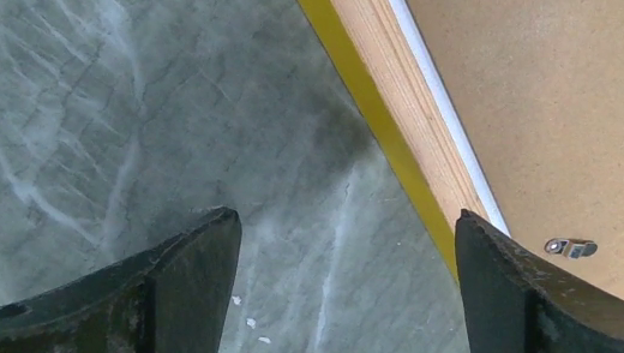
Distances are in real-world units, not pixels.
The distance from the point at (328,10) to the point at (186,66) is 1.6 in.
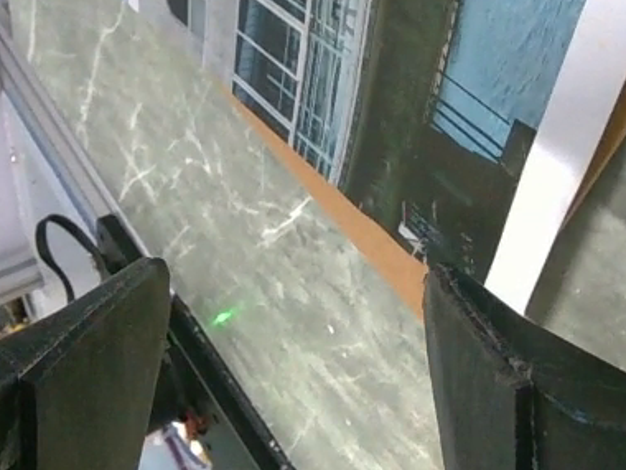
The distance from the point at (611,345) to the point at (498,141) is 2.2 in.
